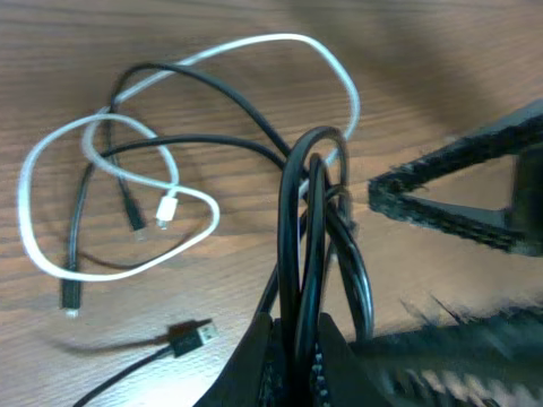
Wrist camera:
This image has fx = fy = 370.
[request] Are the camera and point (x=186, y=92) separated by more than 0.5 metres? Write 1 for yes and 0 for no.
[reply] 0
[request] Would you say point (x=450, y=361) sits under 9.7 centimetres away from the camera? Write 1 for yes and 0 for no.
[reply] 1
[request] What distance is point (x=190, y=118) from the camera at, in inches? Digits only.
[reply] 11.7
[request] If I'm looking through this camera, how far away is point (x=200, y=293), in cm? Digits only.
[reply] 28.1
